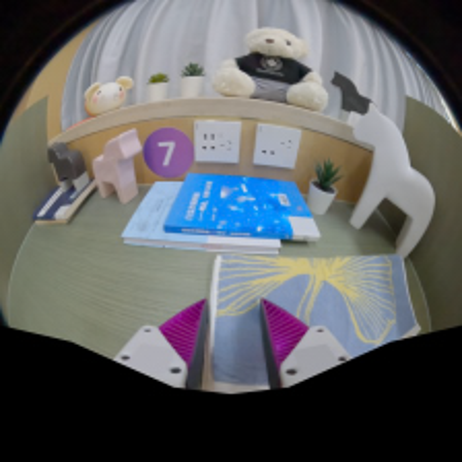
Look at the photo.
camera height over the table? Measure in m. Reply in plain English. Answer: The camera is at 0.200 metres.
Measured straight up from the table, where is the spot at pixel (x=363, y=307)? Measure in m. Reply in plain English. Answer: Its height is 0.016 metres.
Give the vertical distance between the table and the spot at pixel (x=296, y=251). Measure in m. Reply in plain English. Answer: Its height is 0.000 metres.
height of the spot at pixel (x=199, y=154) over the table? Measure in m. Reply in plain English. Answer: Its height is 0.079 metres.
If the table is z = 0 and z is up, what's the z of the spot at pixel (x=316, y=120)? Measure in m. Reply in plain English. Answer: It's 0.182 metres up.
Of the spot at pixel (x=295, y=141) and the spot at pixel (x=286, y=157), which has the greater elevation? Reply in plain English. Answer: The spot at pixel (x=295, y=141) is higher.
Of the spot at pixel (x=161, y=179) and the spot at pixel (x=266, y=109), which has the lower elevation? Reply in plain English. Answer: It's the spot at pixel (x=161, y=179).
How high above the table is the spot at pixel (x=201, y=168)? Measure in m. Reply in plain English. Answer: Its height is 0.044 metres.
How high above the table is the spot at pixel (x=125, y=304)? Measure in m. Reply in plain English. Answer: It's 0.000 metres up.
